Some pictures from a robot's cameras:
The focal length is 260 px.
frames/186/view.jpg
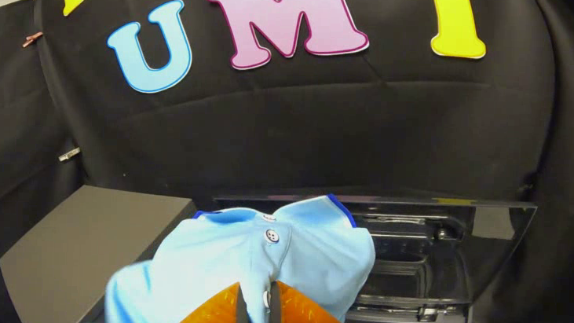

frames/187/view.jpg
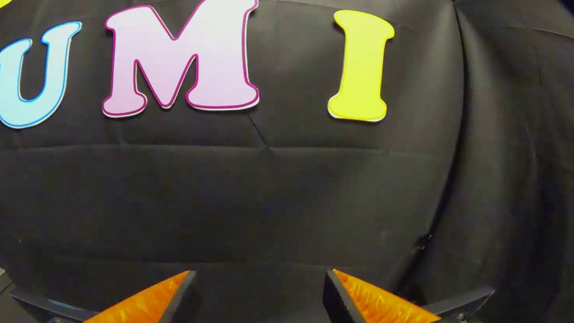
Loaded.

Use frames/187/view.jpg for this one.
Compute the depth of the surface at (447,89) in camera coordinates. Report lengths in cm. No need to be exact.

about 67 cm

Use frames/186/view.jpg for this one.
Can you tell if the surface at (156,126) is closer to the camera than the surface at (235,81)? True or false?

false

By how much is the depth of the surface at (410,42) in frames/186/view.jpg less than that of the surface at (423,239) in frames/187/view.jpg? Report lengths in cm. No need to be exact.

23 cm

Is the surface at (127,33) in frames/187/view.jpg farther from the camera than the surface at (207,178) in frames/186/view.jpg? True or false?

false

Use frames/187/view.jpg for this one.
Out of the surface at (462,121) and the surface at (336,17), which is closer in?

the surface at (336,17)

